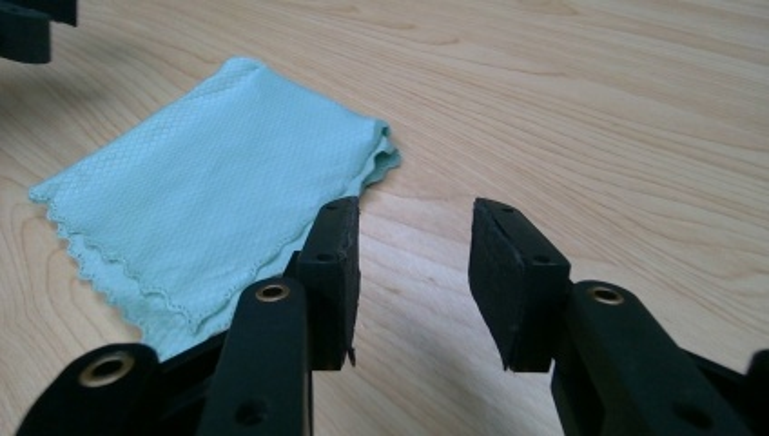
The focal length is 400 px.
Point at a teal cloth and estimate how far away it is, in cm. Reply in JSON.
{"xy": [182, 209], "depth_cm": 17.6}
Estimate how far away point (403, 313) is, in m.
0.14
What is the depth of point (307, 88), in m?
0.22
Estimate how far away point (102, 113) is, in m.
0.23
